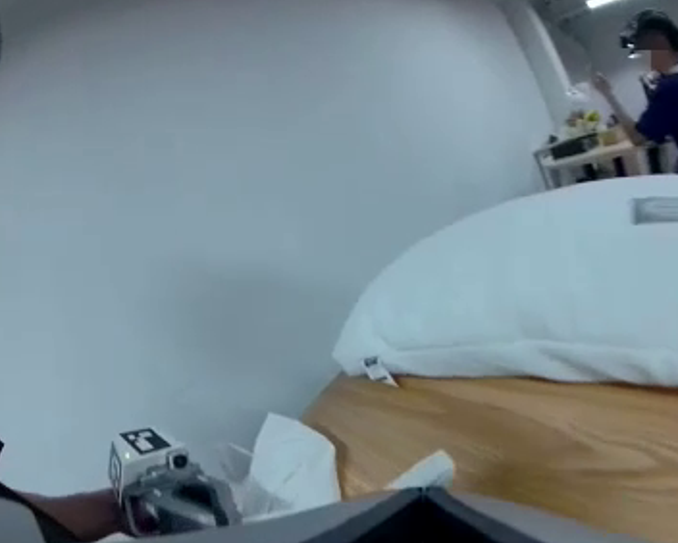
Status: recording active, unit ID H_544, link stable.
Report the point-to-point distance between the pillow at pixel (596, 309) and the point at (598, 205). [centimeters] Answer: roughly 10.9 cm
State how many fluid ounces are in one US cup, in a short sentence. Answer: One US cup holds 8 US fluid ounces.
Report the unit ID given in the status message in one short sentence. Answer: The unit ID is H_544.
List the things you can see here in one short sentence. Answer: I can see a white pillow, a wooden surface, a pale wall, crumpled white material, a device with a square marker, and a person near a table.
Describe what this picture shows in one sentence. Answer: A white pillow rests on a wooden surface beside a plain pale wall, with crumpled white material and a device bearing a black-and-white marker in the foreground and a person standing in the background.
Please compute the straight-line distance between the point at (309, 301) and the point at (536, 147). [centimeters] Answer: roughly 281.5 cm
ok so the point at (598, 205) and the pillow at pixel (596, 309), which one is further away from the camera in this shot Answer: the point at (598, 205)
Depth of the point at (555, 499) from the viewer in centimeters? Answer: roughly 14.5 cm
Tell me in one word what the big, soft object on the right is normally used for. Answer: Sleeping
